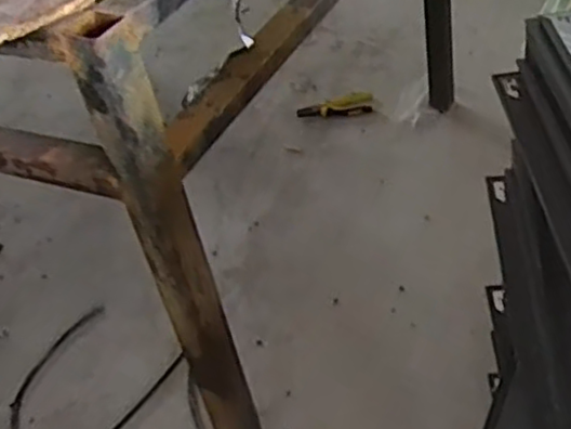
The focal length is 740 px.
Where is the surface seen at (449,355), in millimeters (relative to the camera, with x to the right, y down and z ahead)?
(275, 234, 1257)

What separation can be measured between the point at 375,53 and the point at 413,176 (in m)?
0.414

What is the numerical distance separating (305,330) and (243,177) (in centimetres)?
45.1

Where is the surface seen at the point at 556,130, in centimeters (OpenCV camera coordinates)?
(21.1, -6.5, 56.3)

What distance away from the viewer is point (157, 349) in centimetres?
129.1

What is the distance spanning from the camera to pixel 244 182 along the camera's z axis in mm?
1615

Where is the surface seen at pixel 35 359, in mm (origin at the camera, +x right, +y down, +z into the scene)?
(-434, 247, 1329)

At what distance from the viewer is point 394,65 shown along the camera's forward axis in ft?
5.848

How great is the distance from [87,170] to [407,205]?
32.50 inches

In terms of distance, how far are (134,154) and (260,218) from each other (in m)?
0.804

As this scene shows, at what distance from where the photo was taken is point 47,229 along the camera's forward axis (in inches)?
61.13

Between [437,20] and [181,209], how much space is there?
3.104 ft

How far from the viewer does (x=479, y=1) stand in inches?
77.98

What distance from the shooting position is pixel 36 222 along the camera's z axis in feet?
5.229

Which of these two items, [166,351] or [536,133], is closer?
[536,133]

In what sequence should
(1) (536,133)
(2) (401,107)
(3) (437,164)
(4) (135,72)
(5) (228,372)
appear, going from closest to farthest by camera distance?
1. (1) (536,133)
2. (4) (135,72)
3. (5) (228,372)
4. (3) (437,164)
5. (2) (401,107)

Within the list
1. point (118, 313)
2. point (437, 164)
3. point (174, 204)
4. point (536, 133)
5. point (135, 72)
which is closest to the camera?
point (536, 133)

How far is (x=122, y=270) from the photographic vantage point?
139.0cm

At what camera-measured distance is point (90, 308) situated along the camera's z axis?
138.3 cm

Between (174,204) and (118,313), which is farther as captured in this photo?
(118,313)

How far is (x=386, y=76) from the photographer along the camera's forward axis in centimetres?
176.9

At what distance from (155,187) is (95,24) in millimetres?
172

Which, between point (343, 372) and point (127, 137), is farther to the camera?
point (343, 372)
